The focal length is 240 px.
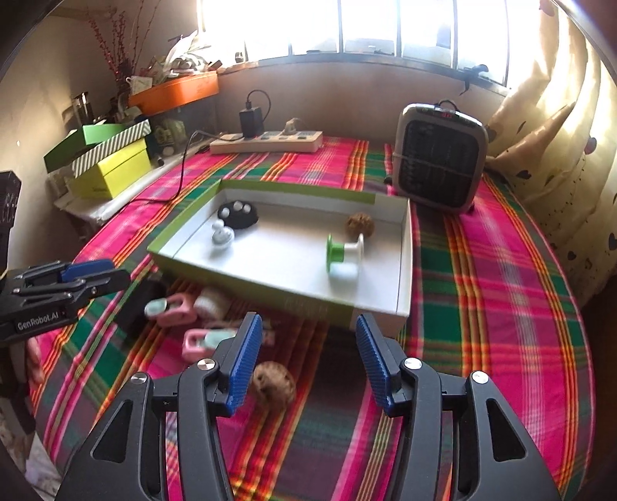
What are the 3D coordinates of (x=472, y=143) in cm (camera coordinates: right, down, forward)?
(18.7, -12.9, 19.6)

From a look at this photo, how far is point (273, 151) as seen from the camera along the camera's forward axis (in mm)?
451

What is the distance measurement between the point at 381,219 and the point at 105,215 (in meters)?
0.513

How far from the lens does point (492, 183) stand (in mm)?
360

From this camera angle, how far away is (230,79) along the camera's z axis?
52.0cm

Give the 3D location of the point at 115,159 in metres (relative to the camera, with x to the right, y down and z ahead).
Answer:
(-0.429, -0.222, 0.366)

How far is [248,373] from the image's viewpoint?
0.086 metres

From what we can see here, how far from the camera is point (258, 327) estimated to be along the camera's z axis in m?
0.111

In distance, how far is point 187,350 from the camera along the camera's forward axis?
0.472 feet

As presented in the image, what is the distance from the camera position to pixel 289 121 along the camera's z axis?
0.455 m

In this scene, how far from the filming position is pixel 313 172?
0.366 meters

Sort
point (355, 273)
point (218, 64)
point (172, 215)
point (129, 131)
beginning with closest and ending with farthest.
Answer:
point (355, 273)
point (172, 215)
point (129, 131)
point (218, 64)

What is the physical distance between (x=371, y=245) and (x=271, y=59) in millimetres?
595

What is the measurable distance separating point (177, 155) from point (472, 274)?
0.687 metres

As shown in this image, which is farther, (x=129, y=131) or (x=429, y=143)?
(x=129, y=131)

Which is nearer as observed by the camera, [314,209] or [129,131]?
[314,209]

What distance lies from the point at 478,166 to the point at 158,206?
1.522ft
